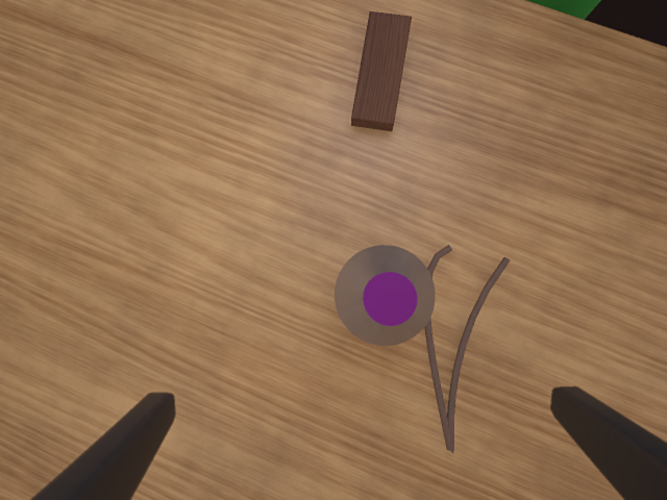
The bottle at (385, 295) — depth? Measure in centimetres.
21.9 cm.

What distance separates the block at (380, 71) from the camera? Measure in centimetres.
36.6 cm.

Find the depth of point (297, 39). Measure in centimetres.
The camera is 39.4 cm from point (297, 39).

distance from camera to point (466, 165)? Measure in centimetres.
37.5 cm, roughly.

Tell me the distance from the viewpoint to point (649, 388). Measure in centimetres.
Somewhere near 35.2 cm.

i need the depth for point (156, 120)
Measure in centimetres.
It's roughly 39.7 cm from the lens.

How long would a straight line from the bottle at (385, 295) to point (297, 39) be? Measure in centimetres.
Roughly 30.1 cm in a straight line.

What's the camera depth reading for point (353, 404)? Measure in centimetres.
36.6 cm, roughly.

